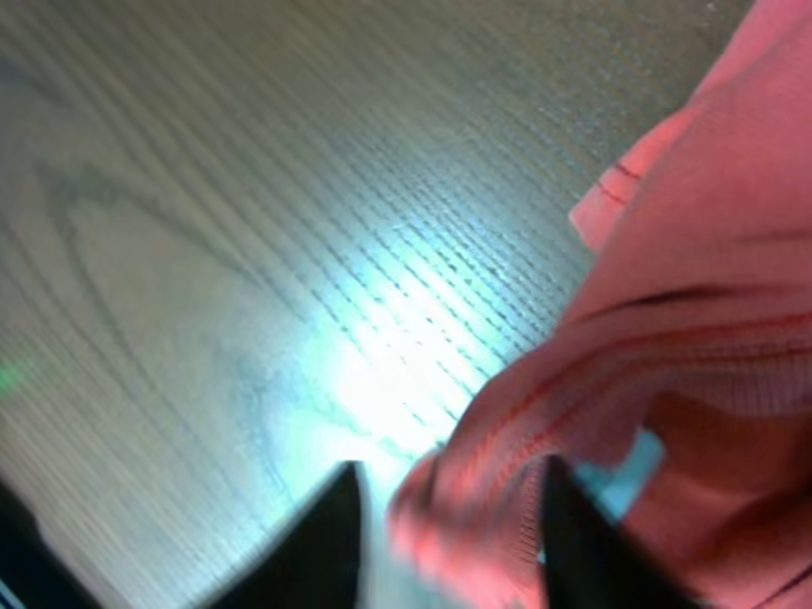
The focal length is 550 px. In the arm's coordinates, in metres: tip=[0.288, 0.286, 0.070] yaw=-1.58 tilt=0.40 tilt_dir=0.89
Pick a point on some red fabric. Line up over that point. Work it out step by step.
Red fabric: pixel (775, 330)
Where the gripper would land: (530, 368)
Gap right in the picture: about 0.059 m
Gap up in the picture: about 0.024 m
Picture right, in the arm's axes = (cos(yaw), sin(yaw)) = (cos(-1.58), sin(-1.58)) = (-0.009, -1.000)
Picture up, in the arm's axes = (-sin(yaw), cos(yaw)) = (1.000, -0.009)
Move = gap right * picture right + gap up * picture up = 0.059 * (-0.009, -1.000) + 0.024 * (1.000, -0.009) = (0.023, -0.059) m
New position = tip + move = (0.288, 0.286) + (0.023, -0.059) = (0.311, 0.227) m
Length of the move = sqrt(0.023^2 + (-0.059)^2) = 0.063 m
Already lined up (within 0.02 m)? 0.063 >= 0.02, so no
